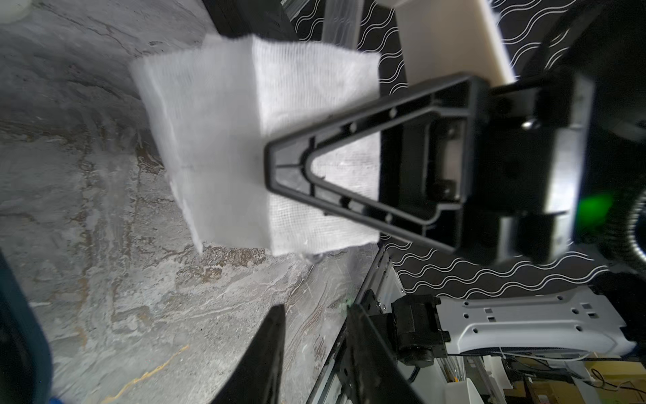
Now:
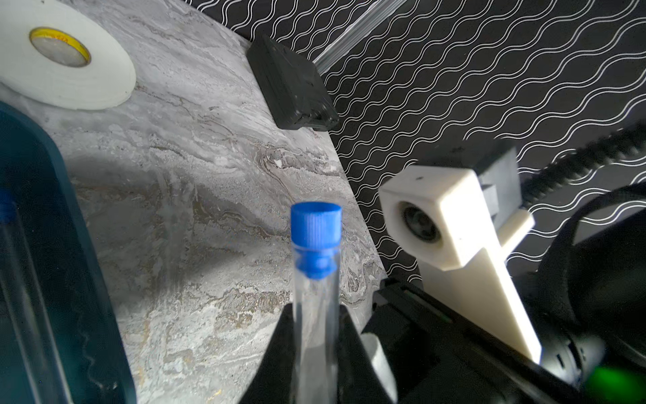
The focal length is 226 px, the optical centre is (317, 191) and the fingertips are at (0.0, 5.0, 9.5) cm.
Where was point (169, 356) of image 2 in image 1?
[118, 314]
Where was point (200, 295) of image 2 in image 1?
[154, 249]
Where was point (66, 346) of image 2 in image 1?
out of view
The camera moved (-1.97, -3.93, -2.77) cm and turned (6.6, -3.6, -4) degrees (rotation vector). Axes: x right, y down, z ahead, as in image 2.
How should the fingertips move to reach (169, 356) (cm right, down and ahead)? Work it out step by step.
Same point in image 1: (118, 314)
Lens distortion: small
Corrected for the turn = (118, 314) rotated by (-6.6, 3.6, 4) degrees = (121, 328)
Disparity in x = 121 − 169 = -48 px
Pixels from centre = 121 − 317 = -196 px
Depth = (focal length × move right − pixels from centre × move ahead) / disparity = (226 × (-1.97) − (-196) × (-2.77)) / (-48) = (-445.22 − 542.92) / (-48) = -988.14 / (-48) = 20.6 cm
Right of the camera ≈ -13.6 cm
Down from the camera ≈ 14.1 cm
From the fingertips = (right, down, depth) − fingertips = (-13.6, 14.1, 20.6) − (0.0, 5.0, 9.5) = (-13.6, 9.1, 11.1) cm
Would closing now pinch that exact spot? no
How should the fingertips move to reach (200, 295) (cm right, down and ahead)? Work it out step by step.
Same point in image 1: (154, 249)
Lens distortion: small
Corrected for the turn = (154, 249) rotated by (-6.6, 3.6, 4) degrees = (165, 263)
Disparity in x = 165 − 200 = -35 px
Pixels from centre = 165 − 317 = -152 px
Depth = (focal length × move right − pixels from centre × move ahead) / disparity = (226 × (-1.97) − (-152) × (-2.77)) / (-35) = (-445.22 − 421.04) / (-35) = -866.26 / (-35) = 24.8 cm
Right of the camera ≈ -12.9 cm
Down from the camera ≈ 10.6 cm
From the fingertips = (right, down, depth) − fingertips = (-12.9, 10.6, 24.8) − (0.0, 5.0, 9.5) = (-12.9, 5.6, 15.3) cm
Would closing now pinch that exact spot? no
